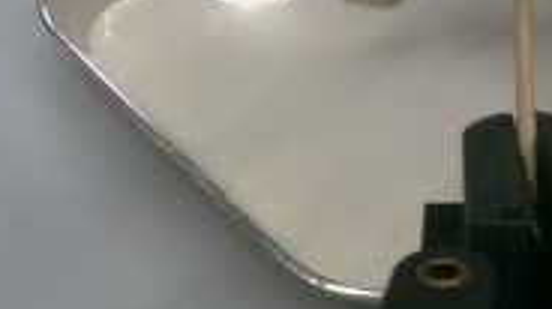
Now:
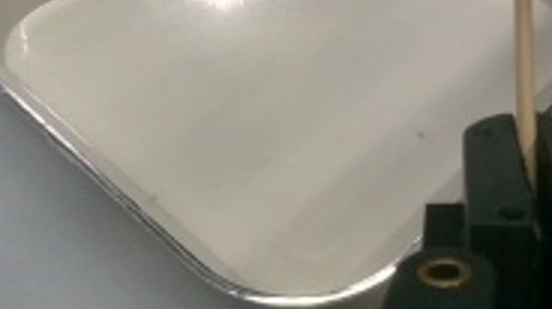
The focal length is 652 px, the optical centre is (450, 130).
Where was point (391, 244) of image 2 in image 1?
hidden
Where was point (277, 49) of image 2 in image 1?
[346, 53]
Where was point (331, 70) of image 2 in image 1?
[397, 76]
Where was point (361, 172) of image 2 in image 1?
[426, 176]
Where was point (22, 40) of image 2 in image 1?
[107, 28]
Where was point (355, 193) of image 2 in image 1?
[421, 195]
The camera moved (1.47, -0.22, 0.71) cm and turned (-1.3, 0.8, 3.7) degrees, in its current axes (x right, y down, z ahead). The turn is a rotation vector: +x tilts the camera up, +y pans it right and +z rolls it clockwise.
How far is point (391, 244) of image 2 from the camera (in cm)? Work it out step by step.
In image 1: hidden, so can't triangulate
Estimated depth ≈ 15.4 cm
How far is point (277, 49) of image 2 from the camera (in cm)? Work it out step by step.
In image 1: (346, 53)
Lens distortion: small
Without the rotation = (346, 53) rotated by (1.3, -0.8, -3.7) degrees = (331, 45)
Parallax in x = 331 − 277 = 54 px
Pixels from centre = 331 − 450 = -119 px
Depth = (focal length × move right − pixels from centre × move ahead) ÷ parallax = (652 × 1.47 − (-119) × 0.71) ÷ 54 = (958.44 − (-84.49)) ÷ 54 = 1042.93 ÷ 54 = 19.3 cm
